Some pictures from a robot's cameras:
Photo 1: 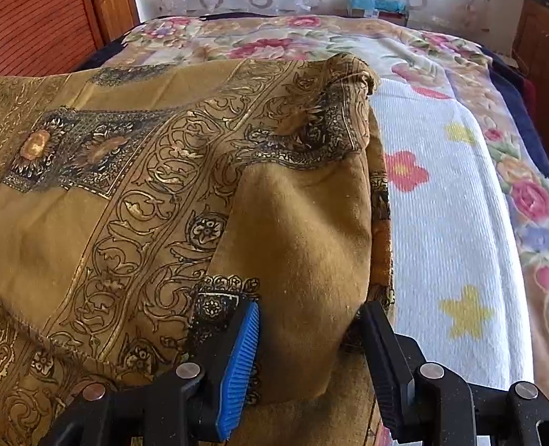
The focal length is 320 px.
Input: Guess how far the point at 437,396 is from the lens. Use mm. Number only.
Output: 61
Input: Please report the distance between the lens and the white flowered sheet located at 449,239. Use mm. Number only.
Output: 153
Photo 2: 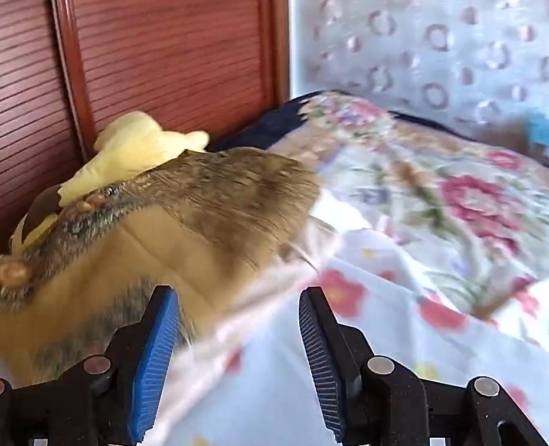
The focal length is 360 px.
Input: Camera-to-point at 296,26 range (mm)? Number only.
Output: 1864
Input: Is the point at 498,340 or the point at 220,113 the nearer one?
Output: point at 498,340
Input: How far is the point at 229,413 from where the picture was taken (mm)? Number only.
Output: 172
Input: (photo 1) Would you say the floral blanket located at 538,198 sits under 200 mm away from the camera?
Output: no
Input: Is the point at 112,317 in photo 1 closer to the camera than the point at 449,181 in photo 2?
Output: yes
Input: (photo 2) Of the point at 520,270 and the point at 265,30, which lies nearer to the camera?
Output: point at 520,270
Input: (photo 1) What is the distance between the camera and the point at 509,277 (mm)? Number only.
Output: 136
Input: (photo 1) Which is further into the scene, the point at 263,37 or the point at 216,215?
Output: point at 263,37
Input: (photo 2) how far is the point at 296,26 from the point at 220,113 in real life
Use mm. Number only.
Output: 1176
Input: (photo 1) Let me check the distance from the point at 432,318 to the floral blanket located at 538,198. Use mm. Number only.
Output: 574
